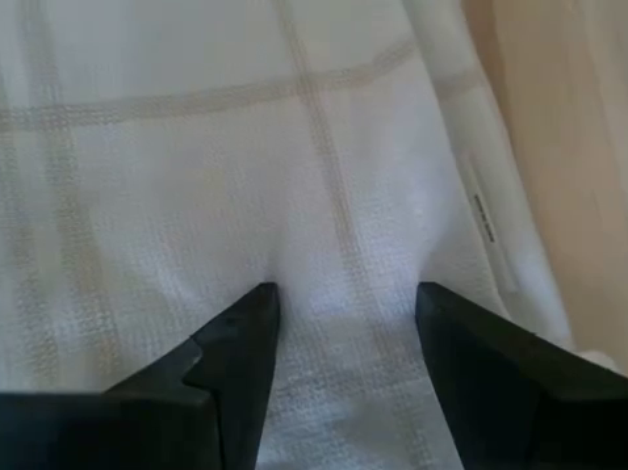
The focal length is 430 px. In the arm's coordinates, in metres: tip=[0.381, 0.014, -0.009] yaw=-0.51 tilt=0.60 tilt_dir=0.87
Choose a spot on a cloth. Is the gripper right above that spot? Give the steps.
Cloth: at (160, 152)
Going straight down, the gripper lands at: (346, 308)
Offset right in the image ≈ -0.047 m
Offset up in the image ≈ 0.038 m
Image right, in the arm's axes = (cos(yaw), sin(yaw)) = (cos(-0.51), sin(-0.51)) = (0.873, -0.488)
Image up, in the arm's axes = (-sin(yaw), cos(yaw)) = (0.488, 0.873)
Move = offset right × image right + offset up × image up = -0.047 × (0.873, -0.488) + 0.038 × (0.488, 0.873) = (-0.022, 0.056) m
New position = tip + move = (0.381, 0.014) + (-0.022, 0.056) = (0.359, 0.070) m
Length of the move = √((-0.022)² + 0.056²) = 0.060 m
Lined up (within 0.02 m)? 0.060 ≥ 0.02, so no
